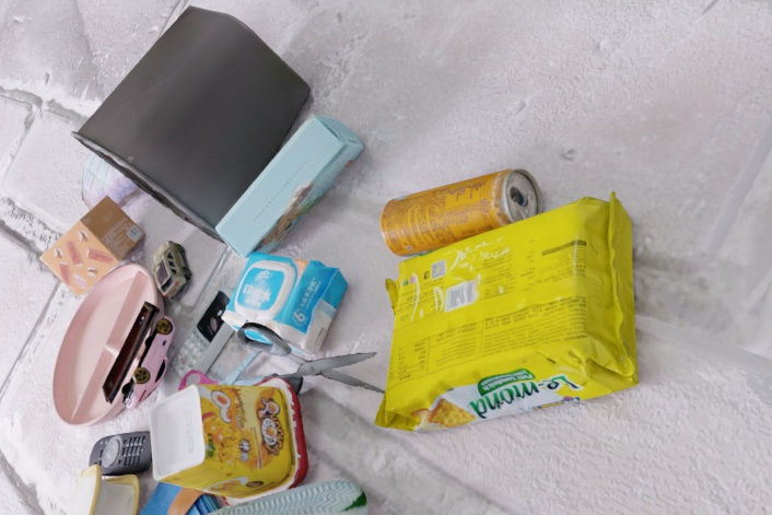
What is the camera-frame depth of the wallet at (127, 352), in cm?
119.3
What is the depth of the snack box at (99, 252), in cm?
137.4
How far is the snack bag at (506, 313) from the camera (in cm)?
82.2
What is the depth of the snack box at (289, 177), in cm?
110.0
